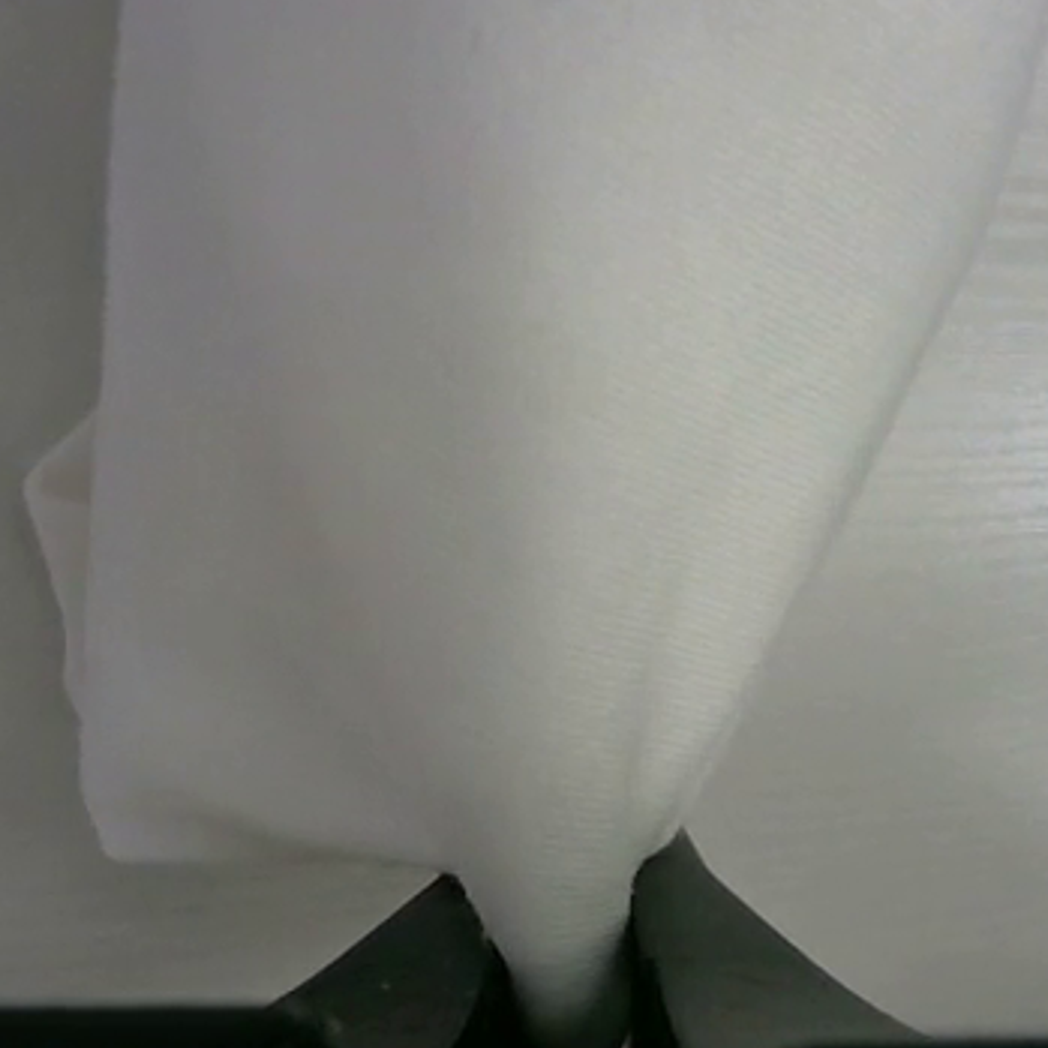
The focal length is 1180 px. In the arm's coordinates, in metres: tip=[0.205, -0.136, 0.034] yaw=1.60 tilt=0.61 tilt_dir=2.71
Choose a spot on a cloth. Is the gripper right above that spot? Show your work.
Cloth: pixel (542, 256)
Spot straight below the gripper: (513, 712)
Gap right in the picture ≈ -0.008 m, ignoring height (the point only appears right of the landing spot because of the viewpoint)
Gap up in the picture ≈ 0.066 m
Picture right, in the arm's axes = (cos(yaw), sin(yaw)) = (cos(1.60), sin(1.60)) = (-0.029, 1.000)
Picture up, in the arm's axes = (-sin(yaw), cos(yaw)) = (-1.000, -0.029)
Move = gap right × picture right + gap up × picture up = -0.008 × (-0.029, 1.000) + 0.066 × (-1.000, -0.029) = (-0.066, -0.010) m
Target = tip + move = (0.205, -0.136) + (-0.066, -0.010) = (0.139, -0.146) m
Length of the move = √((-0.066)² + (-0.010)²) = 0.067 m
Lined up (within 0.02 m)? 0.067 ≥ 0.02, so no
